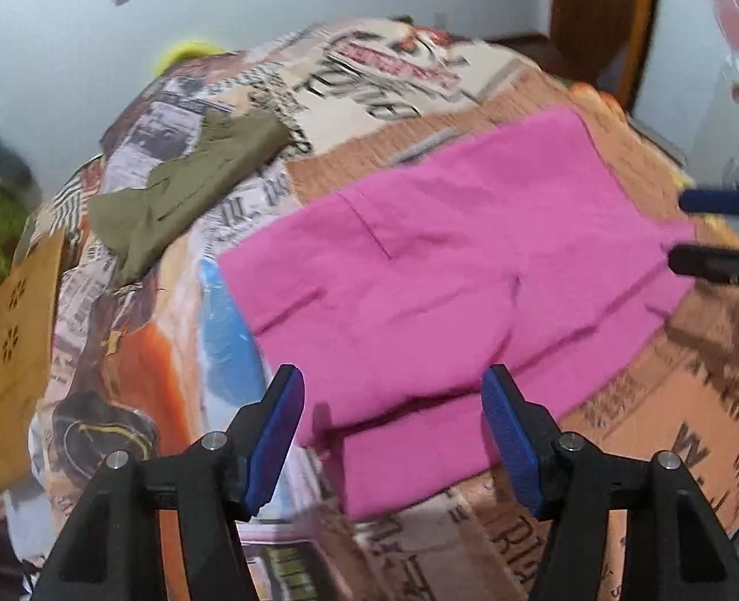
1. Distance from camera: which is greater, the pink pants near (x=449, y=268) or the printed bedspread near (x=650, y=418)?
The pink pants.
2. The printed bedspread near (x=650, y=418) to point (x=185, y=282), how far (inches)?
13.8 in.
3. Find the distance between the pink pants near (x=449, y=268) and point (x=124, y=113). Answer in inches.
31.2 in.
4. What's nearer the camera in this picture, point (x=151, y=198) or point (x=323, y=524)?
Point (x=323, y=524).
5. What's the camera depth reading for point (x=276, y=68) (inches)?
21.6 in.
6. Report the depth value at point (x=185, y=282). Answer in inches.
11.4 in.
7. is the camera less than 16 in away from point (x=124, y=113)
Nope.
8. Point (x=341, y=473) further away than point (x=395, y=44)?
Nope.
